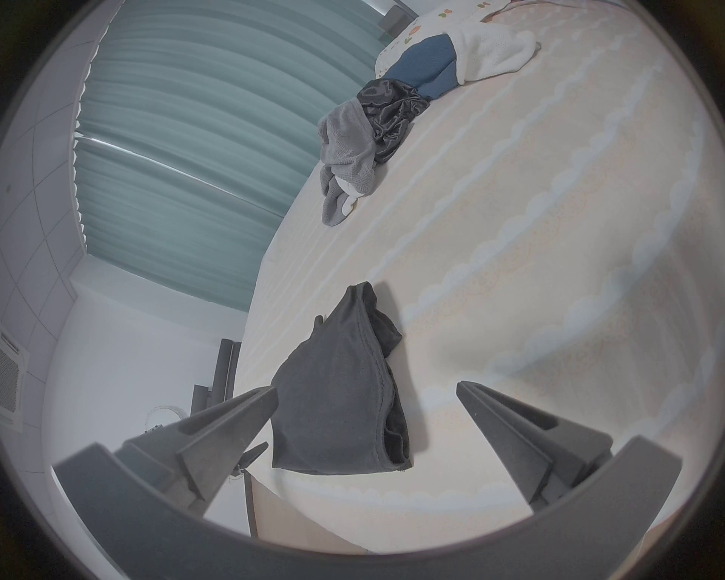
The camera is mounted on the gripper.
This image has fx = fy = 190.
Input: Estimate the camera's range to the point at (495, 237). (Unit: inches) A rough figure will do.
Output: 5in.
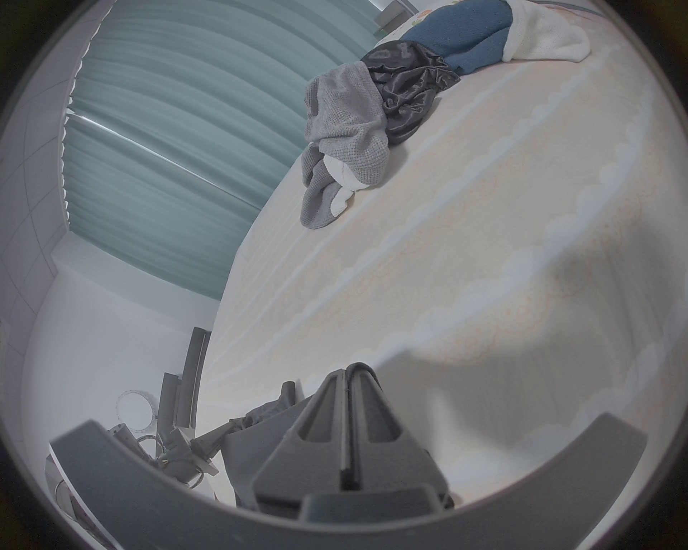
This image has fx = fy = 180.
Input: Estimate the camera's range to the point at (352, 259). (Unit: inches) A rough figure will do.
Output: 7in.
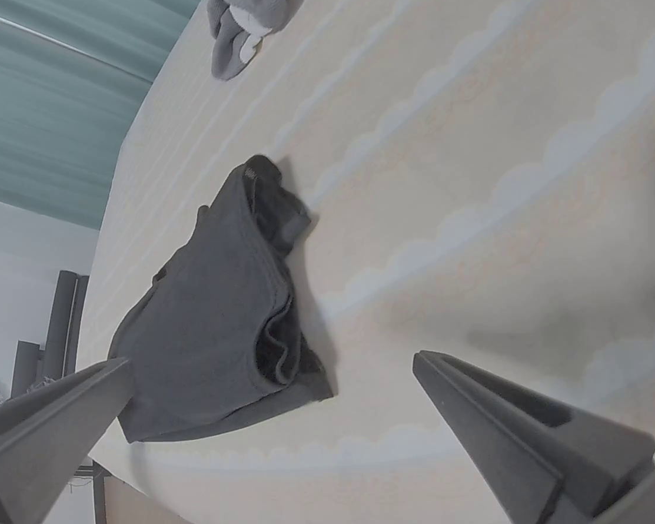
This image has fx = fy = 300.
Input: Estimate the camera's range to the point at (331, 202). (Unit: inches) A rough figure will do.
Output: 8in.
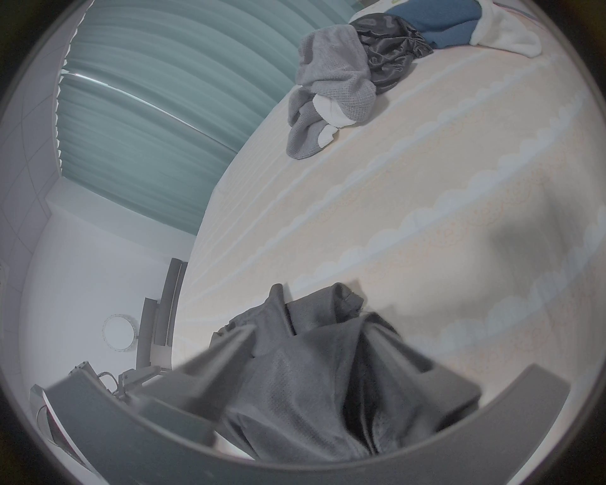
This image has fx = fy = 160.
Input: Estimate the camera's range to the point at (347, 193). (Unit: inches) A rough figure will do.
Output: 6in.
